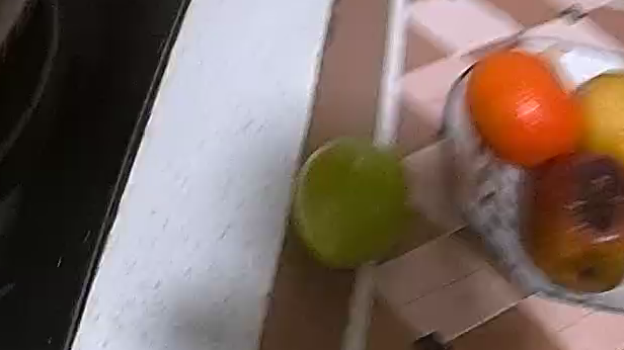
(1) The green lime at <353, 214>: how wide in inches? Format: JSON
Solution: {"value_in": 2.1}
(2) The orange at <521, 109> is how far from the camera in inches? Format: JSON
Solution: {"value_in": 10.4}
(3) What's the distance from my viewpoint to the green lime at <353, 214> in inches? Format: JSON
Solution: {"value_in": 10.7}
